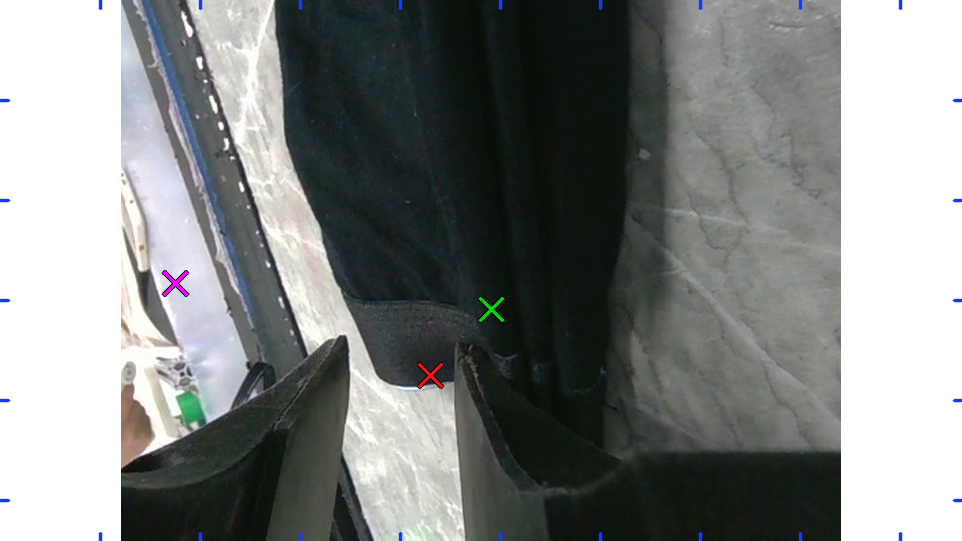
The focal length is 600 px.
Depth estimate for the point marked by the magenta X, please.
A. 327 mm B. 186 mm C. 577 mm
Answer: C
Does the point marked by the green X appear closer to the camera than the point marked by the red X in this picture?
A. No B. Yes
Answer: B
